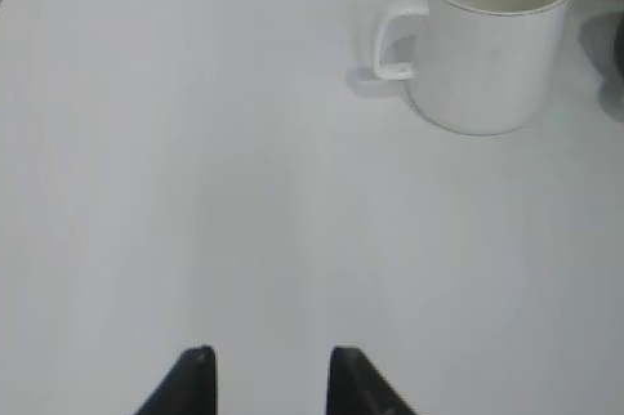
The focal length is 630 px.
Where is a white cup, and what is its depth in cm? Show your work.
Location: (493, 79)
Edges: (390, 9), (553, 59)
Size in pixels = sqrt((553 - 390)^2 + (59 - 9)^2) = 170 px
Real size ≈ 10.4 cm
Distance = focal length * real size / size in pixels = 630 * 10.4 / 170 = 38.5 cm
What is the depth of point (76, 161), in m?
0.426
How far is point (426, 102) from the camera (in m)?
0.429
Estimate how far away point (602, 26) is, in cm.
48.4
